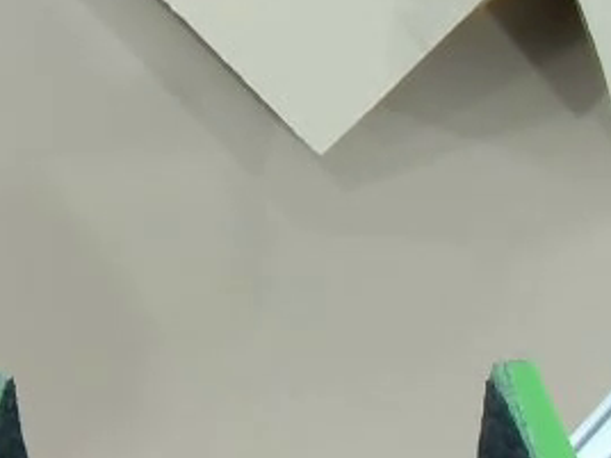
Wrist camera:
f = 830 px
What depth would a depth sensor at the camera report for the spot at pixel column 74, row 85 in cm? A rough figure will do. Answer in JSON.
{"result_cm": 39}

Say how far the spot at pixel column 479, row 39 is from the spot at pixel column 384, row 345. I need it in cm. A rough figure will do. Answer in JSON.
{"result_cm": 16}

Work out how far the spot at pixel column 479, row 39 is from the camera's viewpoint. I need it in cm. A rough figure will do. Answer in JSON.
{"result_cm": 42}

In terms of depth, which comes first from the camera: the spot at pixel column 185, row 436 or the spot at pixel column 598, row 26? Answer in JSON.
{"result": "spot at pixel column 598, row 26"}

Measure how far the spot at pixel column 598, row 26 and the spot at pixel column 534, row 238 are from each other. I need it in cm. A rough figure will do. Answer in JSON.
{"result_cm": 12}

